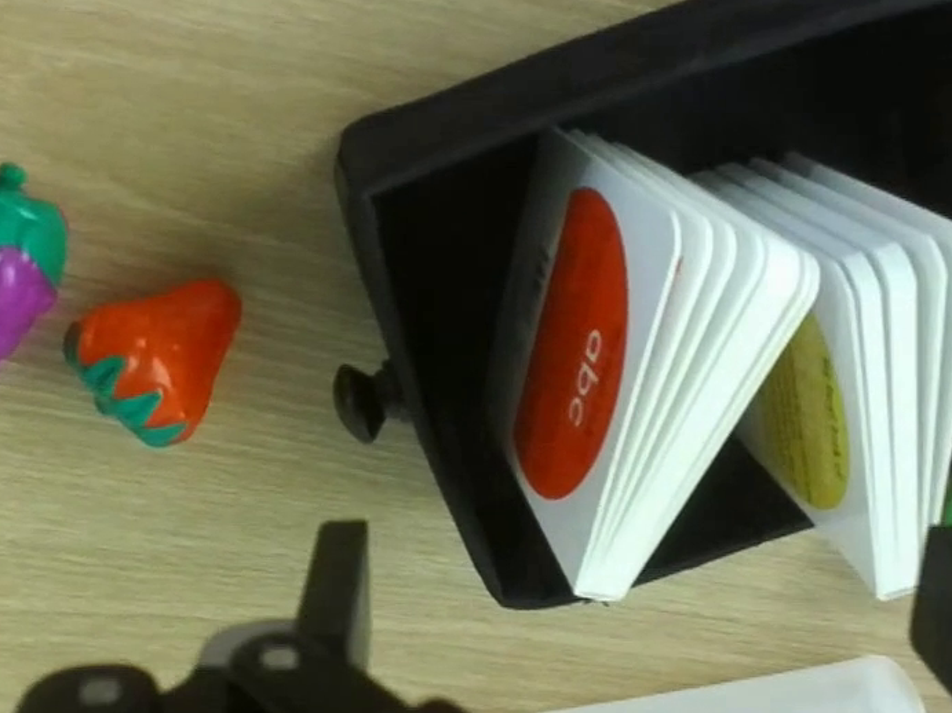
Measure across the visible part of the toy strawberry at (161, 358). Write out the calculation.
Physical span ≈ 4.2 cm
Edges: (144, 297), (185, 440)
Span in pixels = √((185 - 144)² + (440 - 297)²) = 149 px
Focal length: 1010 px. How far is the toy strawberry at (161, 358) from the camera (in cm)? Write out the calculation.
Distance = focal length · physical span / span in pixels = 1010 · 4.2 / 149 = 28.5 cm
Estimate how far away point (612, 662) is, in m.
0.408
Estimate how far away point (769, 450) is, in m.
0.312
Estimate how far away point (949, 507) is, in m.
0.380
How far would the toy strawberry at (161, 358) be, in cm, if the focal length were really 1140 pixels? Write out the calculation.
Distance = focal length · physical span / span in pixels = 1140 · 4.2 / 149 = 32.1 cm
